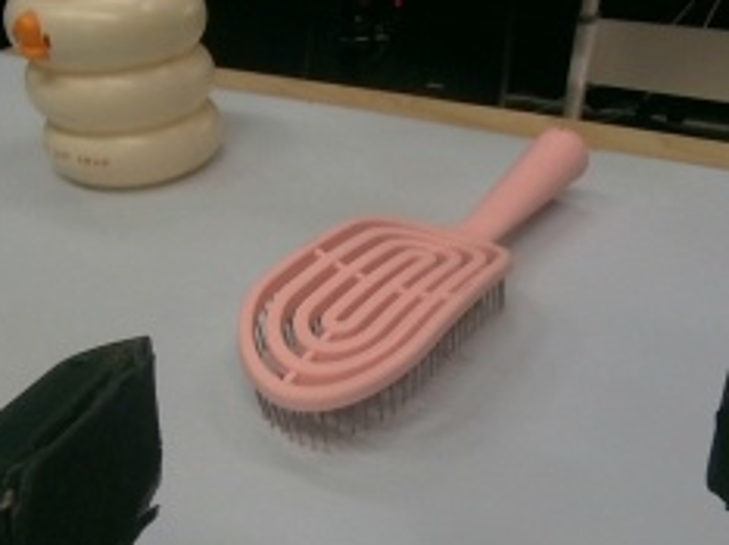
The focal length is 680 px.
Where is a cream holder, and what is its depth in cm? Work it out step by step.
Location: (104, 23)
Endpoints: (28, 91), (210, 62)
Apparent size = √((210 − 28)² + (91 − 62)²) = 184 px
Physical size ≈ 9.6 cm
Distance from the camera = focal length × physical size / apparent size = 680 × 9.6 / 184 = 35.5 cm
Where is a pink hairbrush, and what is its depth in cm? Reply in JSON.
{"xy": [369, 303], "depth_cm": 23.6}
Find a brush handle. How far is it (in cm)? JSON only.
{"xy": [549, 166], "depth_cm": 32.6}
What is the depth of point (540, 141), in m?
0.339
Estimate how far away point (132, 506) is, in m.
0.083
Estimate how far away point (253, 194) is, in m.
0.374
